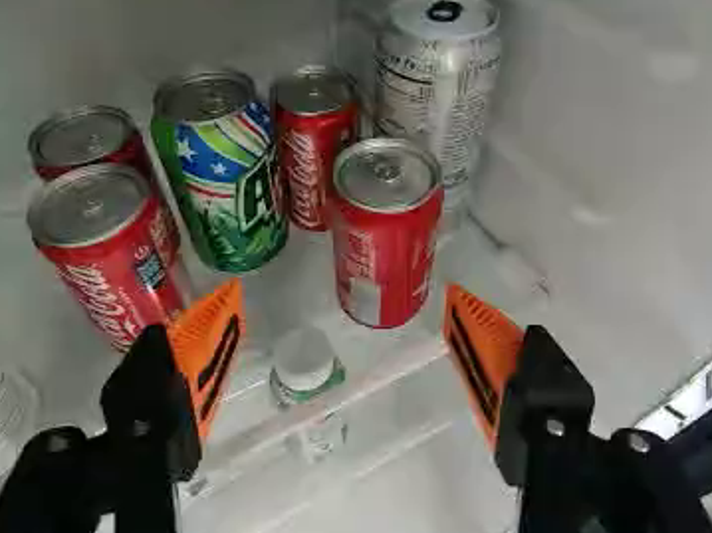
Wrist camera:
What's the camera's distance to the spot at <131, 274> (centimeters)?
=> Approx. 22.3 centimeters.
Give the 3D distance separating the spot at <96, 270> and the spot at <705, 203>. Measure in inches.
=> Approx. 10.4 inches.
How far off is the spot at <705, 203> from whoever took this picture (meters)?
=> Approx. 0.196 meters.
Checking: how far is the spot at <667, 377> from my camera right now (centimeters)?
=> Approx. 25.7 centimeters.
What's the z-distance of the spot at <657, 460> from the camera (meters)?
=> Approx. 0.118 meters.
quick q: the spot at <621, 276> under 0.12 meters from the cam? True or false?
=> False.
